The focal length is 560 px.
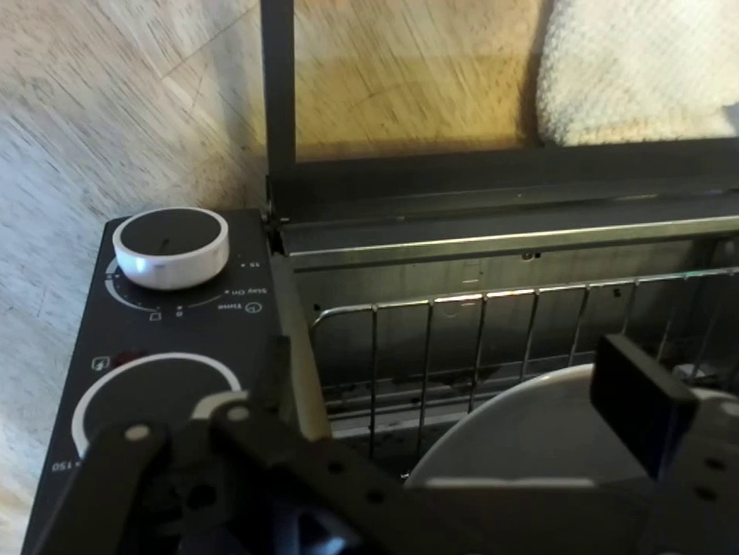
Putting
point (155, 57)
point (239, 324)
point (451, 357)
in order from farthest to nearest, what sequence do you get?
1. point (451, 357)
2. point (155, 57)
3. point (239, 324)

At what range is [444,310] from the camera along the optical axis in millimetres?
299

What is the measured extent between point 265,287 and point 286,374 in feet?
0.257

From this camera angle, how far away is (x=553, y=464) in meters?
0.277

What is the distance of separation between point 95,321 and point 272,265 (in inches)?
2.82

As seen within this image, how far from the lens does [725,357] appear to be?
1.089ft

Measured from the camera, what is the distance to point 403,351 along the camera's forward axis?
0.306 metres

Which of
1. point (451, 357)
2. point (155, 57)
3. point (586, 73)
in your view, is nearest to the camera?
point (155, 57)

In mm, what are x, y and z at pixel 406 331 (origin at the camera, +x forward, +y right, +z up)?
(299, 19, -29)

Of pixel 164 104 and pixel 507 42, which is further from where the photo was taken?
pixel 507 42

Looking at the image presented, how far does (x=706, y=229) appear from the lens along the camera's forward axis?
1.001 ft

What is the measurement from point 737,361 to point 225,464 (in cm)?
31.5

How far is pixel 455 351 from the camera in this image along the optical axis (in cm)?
31.5

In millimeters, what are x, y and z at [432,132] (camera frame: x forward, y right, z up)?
(287, 31, 73)

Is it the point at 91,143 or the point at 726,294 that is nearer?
the point at 91,143

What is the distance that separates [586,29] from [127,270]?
22.8 cm

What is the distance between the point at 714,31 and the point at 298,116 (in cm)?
20.4

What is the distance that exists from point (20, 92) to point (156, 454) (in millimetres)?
204

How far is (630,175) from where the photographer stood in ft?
0.992

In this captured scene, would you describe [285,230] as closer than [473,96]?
Yes

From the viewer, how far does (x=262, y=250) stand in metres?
0.231

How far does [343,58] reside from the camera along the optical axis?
0.850 feet

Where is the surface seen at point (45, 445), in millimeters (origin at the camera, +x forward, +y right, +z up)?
(315, -187, -97)
